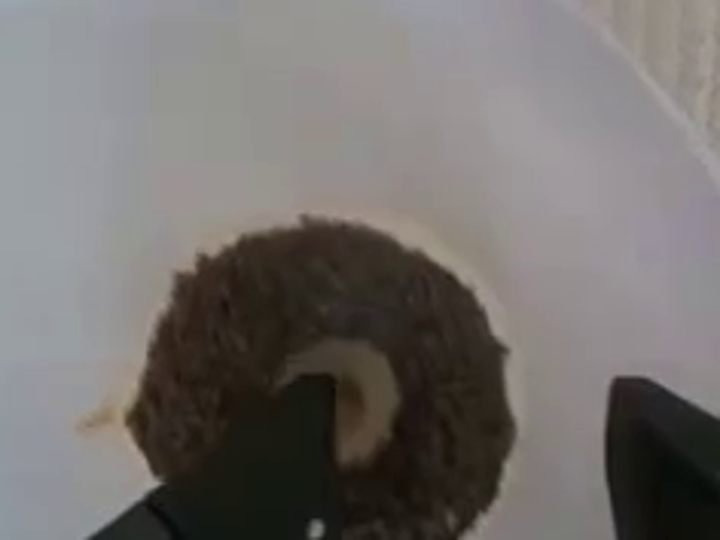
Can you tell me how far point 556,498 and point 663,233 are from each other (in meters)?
0.04

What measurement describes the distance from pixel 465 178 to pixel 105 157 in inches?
2.02

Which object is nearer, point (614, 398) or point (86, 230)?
point (614, 398)

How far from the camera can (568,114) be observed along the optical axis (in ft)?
0.42

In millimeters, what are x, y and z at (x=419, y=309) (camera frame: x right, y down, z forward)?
(7, 5, 121)

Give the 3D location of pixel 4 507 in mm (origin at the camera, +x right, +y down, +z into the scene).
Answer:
(-48, 32, 136)

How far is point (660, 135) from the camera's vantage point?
12.2 cm

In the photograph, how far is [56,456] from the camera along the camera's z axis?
13.6 cm

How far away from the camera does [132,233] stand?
0.14 metres

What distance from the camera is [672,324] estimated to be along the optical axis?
0.412 feet

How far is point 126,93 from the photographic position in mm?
143

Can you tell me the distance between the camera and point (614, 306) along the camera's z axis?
12.9 centimetres

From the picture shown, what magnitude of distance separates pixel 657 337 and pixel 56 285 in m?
0.08

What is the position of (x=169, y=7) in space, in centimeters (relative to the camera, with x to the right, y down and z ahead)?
(-2.7, -3.7, 14.2)

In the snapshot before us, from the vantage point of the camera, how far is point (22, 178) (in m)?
0.14

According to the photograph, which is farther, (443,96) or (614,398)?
(443,96)

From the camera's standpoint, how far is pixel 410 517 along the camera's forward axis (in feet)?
0.39

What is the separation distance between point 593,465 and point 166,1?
0.09 meters

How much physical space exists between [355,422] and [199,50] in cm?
5.9
